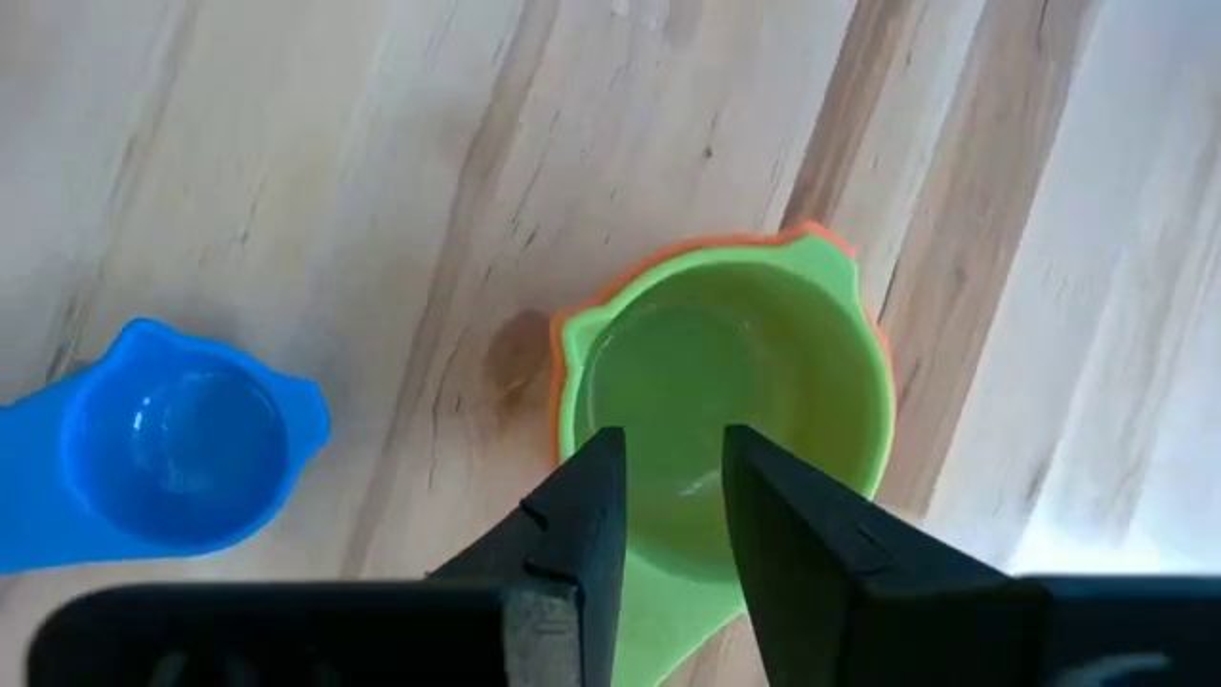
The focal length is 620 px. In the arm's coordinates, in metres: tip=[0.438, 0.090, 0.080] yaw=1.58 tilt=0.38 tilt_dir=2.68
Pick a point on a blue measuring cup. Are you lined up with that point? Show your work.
Blue measuring cup: pixel (163, 449)
Going straight down, the gripper lands at: (612, 402)
Error right in the picture ~ -0.120 m
Error up in the picture ~ -0.010 m
Picture right, in the arm's axes = (cos(yaw), sin(yaw)) = (cos(1.58), sin(1.58)) = (-0.009, 1.000)
Picture up, in the arm's axes = (-sin(yaw), cos(yaw)) = (-1.000, -0.009)
Move = error right * picture right + error up * picture up = -0.120 * (-0.009, 1.000) + (-0.010) * (-1.000, -0.009) = (0.011, -0.120) m
New position = tip + move = (0.438, 0.090) + (0.011, -0.120) = (0.449, -0.030) m
Length of the move = sqrt(0.011**2 + (-0.120)**2) = 0.121 m
Lined up (within 0.02 m)? 0.121 >= 0.02, so no
